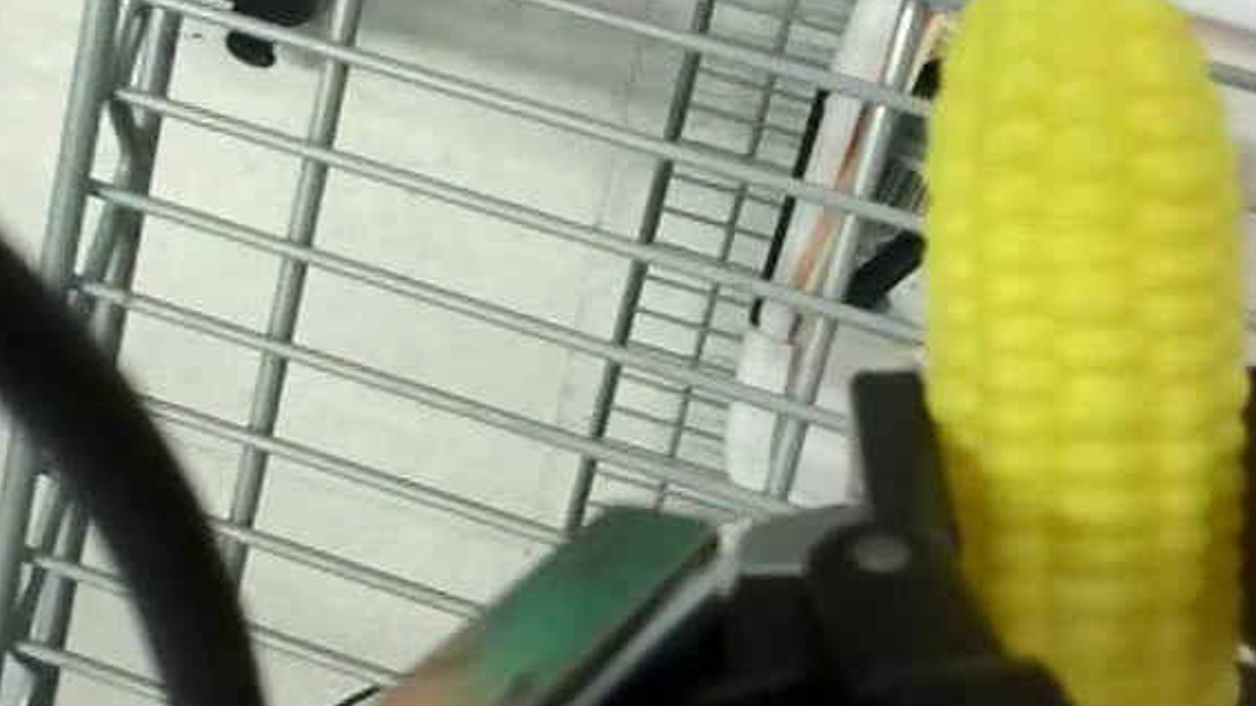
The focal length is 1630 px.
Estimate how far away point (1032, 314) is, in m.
0.148
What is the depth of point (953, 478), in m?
0.154
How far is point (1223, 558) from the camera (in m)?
0.153
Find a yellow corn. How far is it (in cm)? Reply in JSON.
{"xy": [1081, 183], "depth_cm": 14.6}
